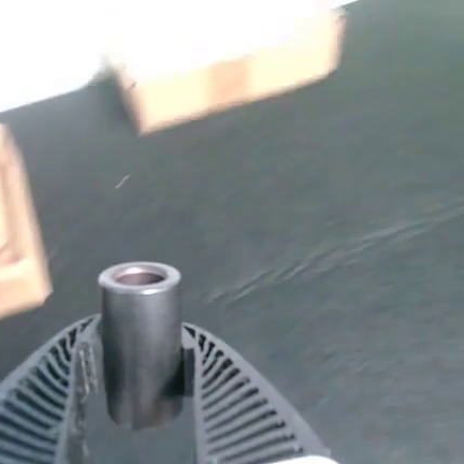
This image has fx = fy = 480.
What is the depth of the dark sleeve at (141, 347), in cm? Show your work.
Real size ≈ 4.1 cm
Edges: (139, 261), (143, 427)
Size in pixels = √((143 − 139)² + (427 − 261)²) = 166 px
Distance from the camera = focal length × real size / size in pixels = 480 × 4.1 / 166 = 11.9 cm
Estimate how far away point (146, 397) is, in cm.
11.5
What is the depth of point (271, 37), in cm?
40.9
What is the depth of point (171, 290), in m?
0.110
